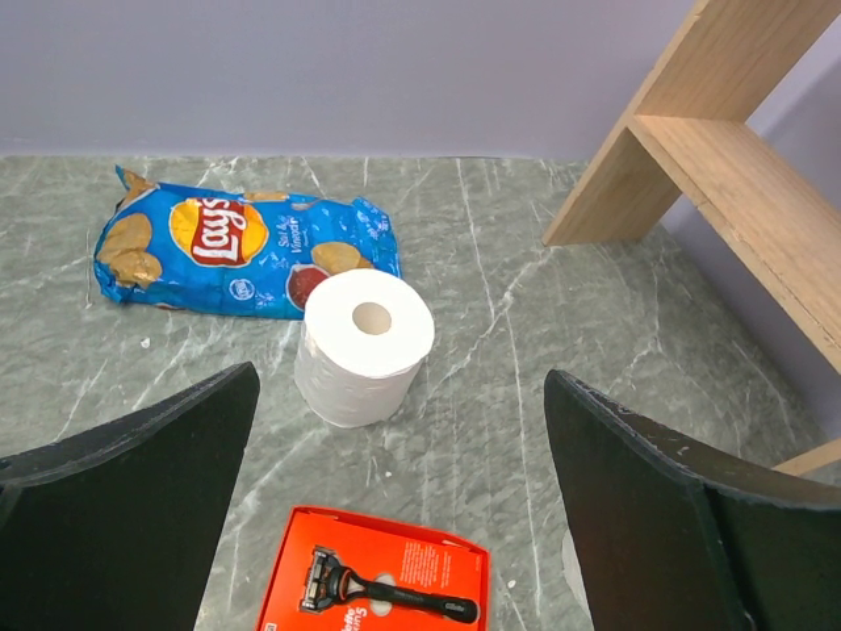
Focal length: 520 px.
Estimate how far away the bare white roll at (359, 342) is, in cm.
48.1
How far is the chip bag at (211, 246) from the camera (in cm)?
52.5
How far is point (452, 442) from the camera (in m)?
0.509
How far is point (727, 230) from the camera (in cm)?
48.6
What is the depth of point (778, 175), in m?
0.582
